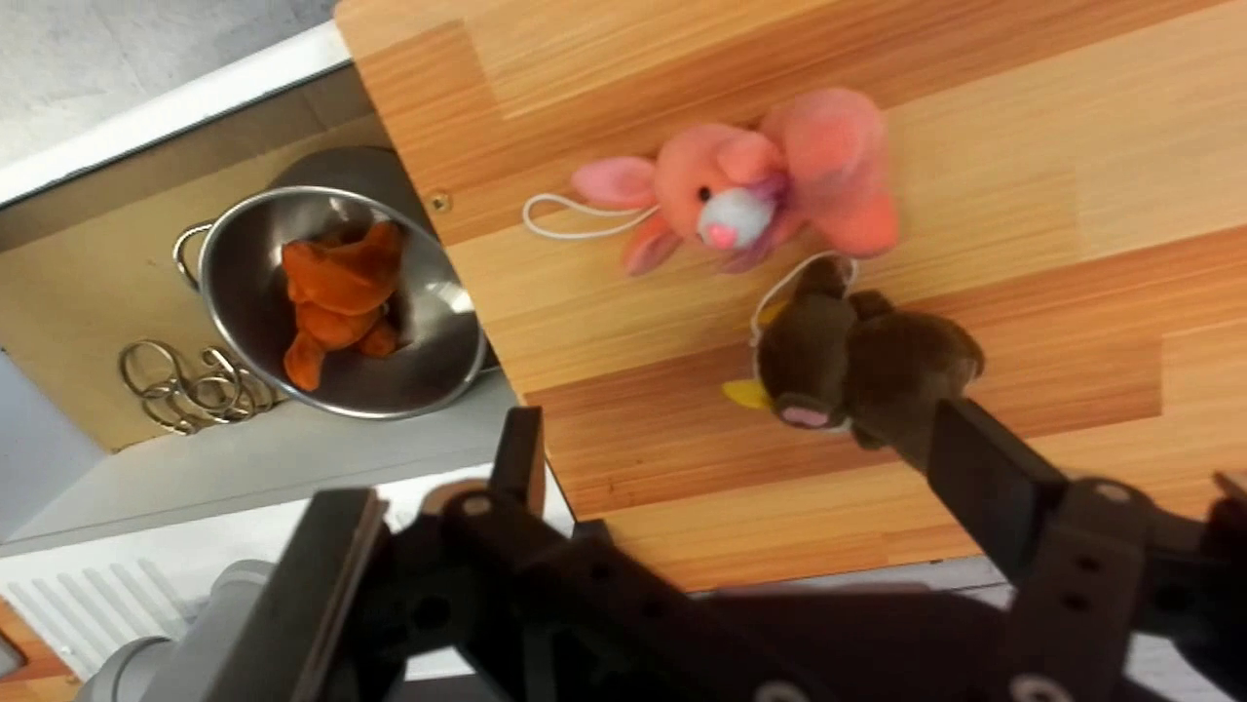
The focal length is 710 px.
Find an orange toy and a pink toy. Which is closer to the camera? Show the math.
Orange toy: pixel (339, 276), depth ≈ 30.3 cm
Pink toy: pixel (737, 183), depth ≈ 17.9 cm
Compare the depths: 17.9 < 30.3
Closer to the camera: pink toy
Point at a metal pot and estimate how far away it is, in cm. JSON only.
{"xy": [344, 191], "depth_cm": 26.6}
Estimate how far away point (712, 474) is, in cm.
26.6
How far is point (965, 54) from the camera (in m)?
0.188
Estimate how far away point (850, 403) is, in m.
0.199
